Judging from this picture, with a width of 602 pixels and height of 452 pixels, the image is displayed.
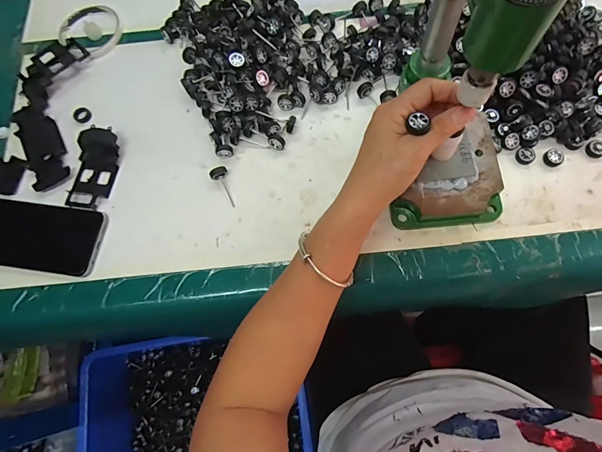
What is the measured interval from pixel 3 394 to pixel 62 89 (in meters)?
0.552

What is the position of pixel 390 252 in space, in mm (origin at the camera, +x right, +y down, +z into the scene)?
(96, 28, 375)

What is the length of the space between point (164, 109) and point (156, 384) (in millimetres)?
719

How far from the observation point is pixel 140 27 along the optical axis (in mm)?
513

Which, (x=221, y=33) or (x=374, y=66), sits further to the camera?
(x=221, y=33)

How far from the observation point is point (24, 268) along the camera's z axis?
1.383 ft

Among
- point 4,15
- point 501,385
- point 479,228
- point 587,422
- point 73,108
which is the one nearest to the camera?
point 587,422

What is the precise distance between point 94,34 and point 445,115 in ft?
1.586

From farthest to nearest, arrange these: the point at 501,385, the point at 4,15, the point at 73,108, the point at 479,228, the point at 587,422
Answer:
the point at 4,15 > the point at 73,108 > the point at 501,385 > the point at 479,228 > the point at 587,422

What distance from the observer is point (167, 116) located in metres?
0.461

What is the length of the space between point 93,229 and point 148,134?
0.128 metres

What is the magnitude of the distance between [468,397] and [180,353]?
0.708 meters

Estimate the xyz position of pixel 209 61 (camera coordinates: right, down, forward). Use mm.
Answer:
(-113, -207, 463)

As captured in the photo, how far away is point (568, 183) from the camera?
1.218ft

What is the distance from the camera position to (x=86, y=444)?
0.788 meters

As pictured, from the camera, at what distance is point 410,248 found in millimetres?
375

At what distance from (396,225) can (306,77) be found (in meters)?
0.215

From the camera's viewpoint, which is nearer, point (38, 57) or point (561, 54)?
point (561, 54)

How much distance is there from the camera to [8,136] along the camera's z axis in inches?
18.57

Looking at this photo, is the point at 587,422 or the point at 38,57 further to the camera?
the point at 38,57

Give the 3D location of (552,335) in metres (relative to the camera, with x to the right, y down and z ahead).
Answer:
(0.461, 0.201, 0.619)

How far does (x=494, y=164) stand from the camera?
359 mm

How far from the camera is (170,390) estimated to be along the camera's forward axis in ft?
2.942
